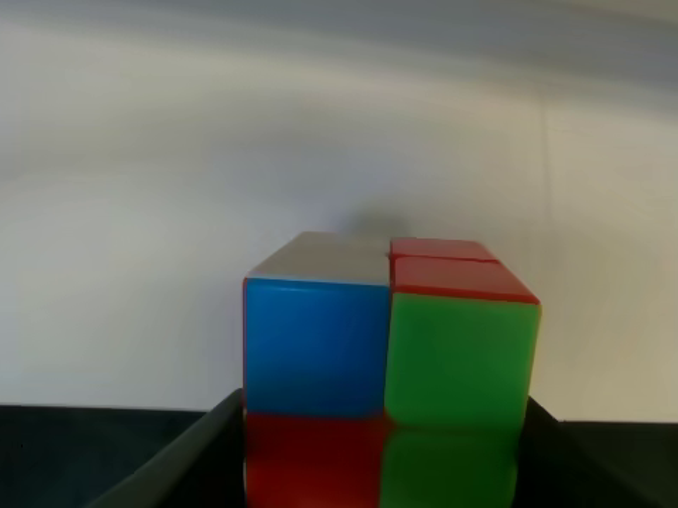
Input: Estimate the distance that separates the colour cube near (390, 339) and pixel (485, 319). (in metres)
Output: 0.016 m
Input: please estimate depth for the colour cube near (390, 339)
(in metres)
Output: 0.075 m
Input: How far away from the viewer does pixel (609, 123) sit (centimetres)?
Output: 21.0 cm
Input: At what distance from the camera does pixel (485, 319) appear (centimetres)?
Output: 7.3 cm
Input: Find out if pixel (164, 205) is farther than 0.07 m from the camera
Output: Yes
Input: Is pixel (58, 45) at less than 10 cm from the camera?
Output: No
